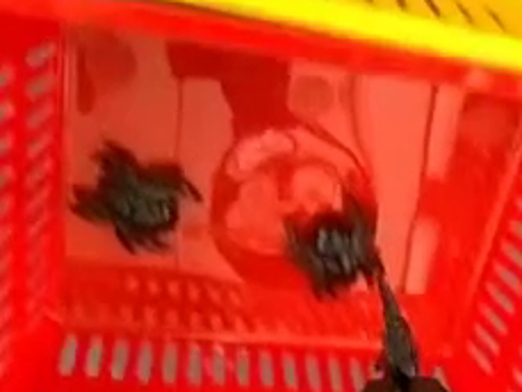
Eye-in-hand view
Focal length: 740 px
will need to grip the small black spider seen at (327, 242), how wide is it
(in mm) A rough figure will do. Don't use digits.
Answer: twenty-three millimetres
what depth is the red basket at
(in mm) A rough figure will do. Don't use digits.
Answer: two hundred nine millimetres
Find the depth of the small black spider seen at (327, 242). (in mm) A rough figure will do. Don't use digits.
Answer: two hundred twelve millimetres
